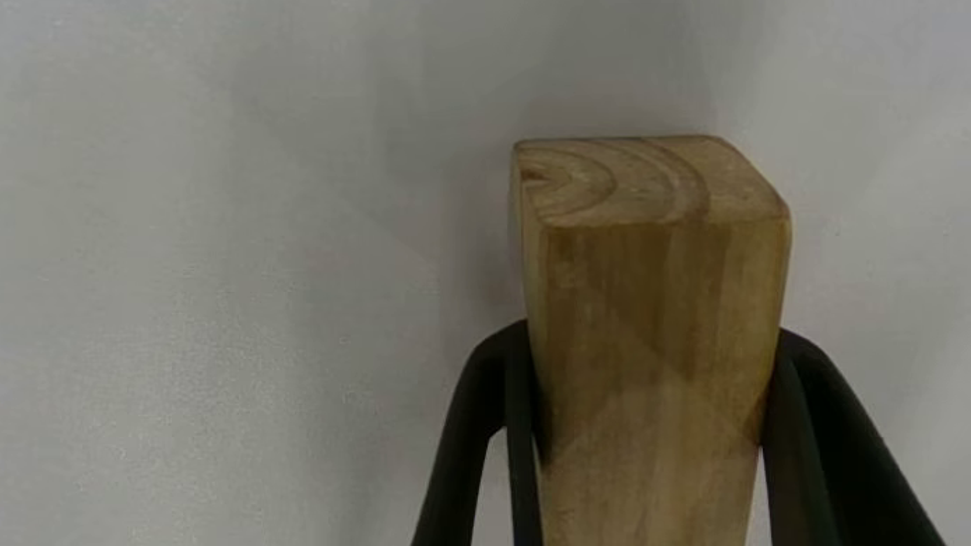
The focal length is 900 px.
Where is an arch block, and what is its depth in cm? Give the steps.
Pixel: (653, 367)
Edge pixels: (538, 379), (774, 358)
Size in the image = sqrt((774 - 538)**2 + (379 - 358)**2) = 237 px
Actual size ~ 2.7 cm
Depth = focal length * actual size / size in the image = 900 * 2.7 / 237 = 10.3 cm
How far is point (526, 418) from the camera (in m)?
0.102
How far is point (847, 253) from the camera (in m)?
0.141
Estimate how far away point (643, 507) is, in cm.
11.2
